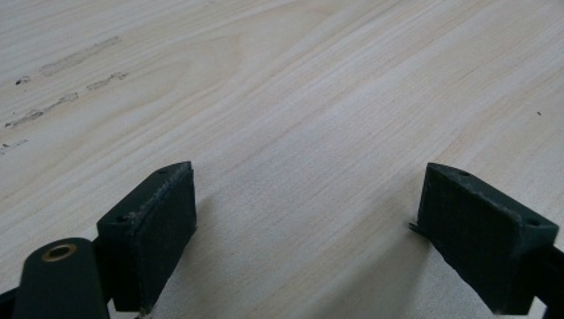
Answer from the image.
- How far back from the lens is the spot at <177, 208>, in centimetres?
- Close to 7.9 centimetres.
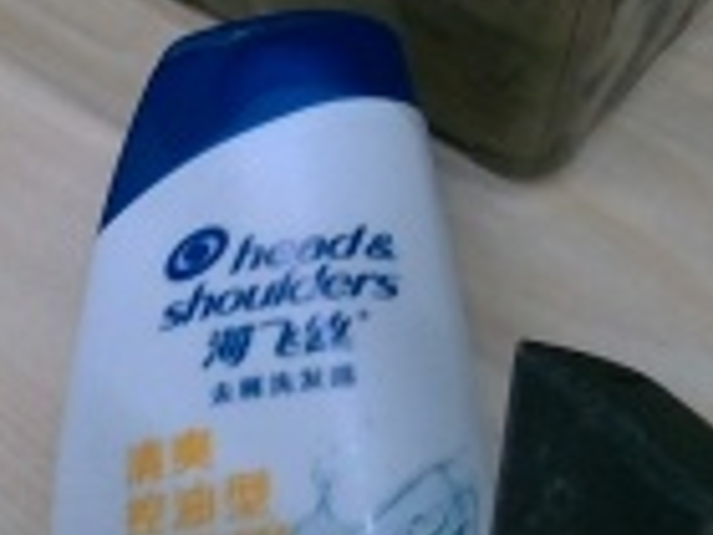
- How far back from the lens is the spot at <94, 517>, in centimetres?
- Close to 14.2 centimetres.
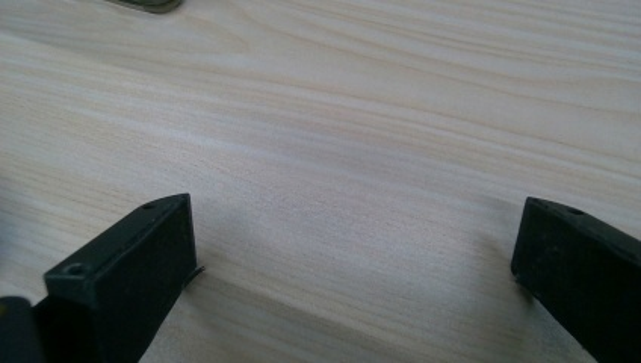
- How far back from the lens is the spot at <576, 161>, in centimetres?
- Close to 11.3 centimetres.
